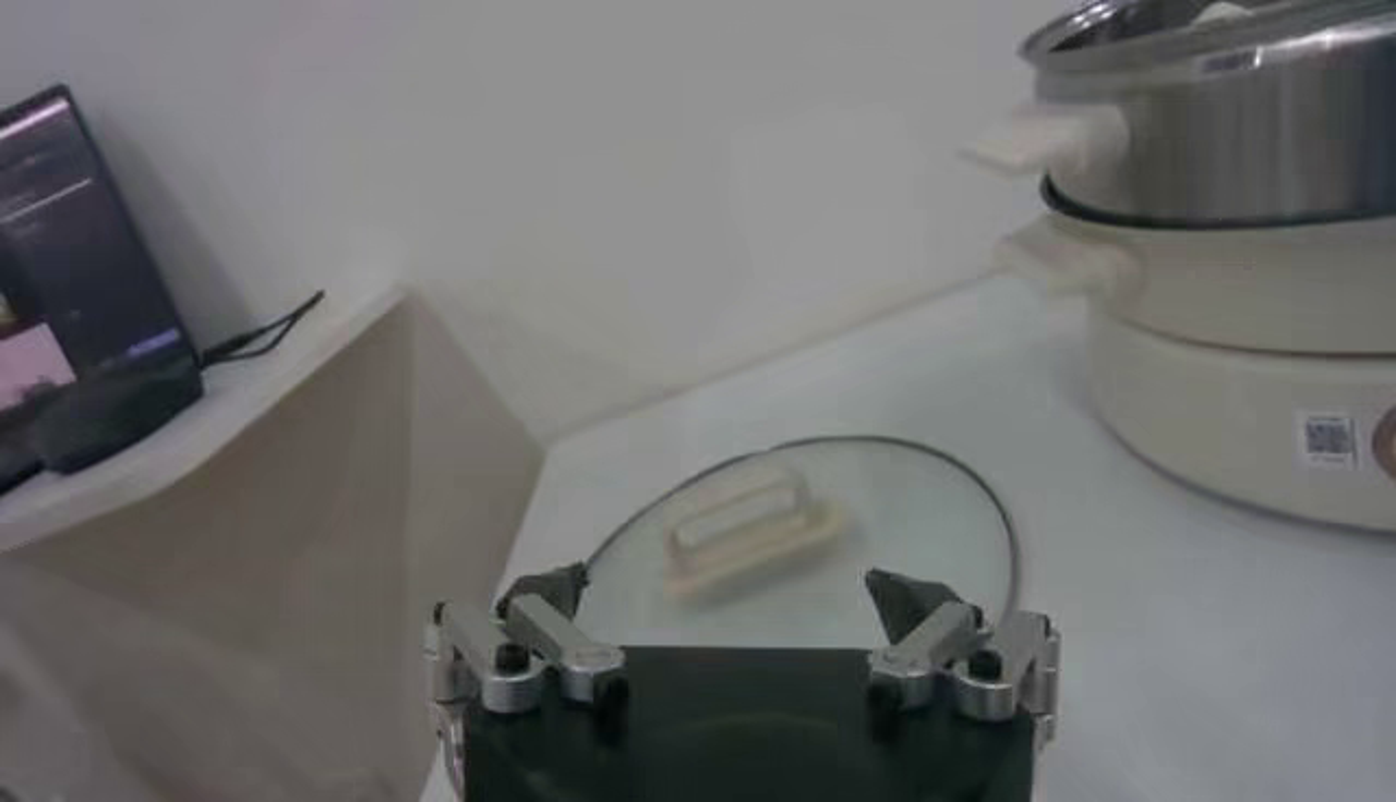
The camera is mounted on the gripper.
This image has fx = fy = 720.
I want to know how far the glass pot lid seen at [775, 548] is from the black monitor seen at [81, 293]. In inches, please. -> 25.4 in
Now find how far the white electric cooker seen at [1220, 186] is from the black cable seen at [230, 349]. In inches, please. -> 28.3 in
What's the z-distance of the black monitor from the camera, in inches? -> 24.3 in
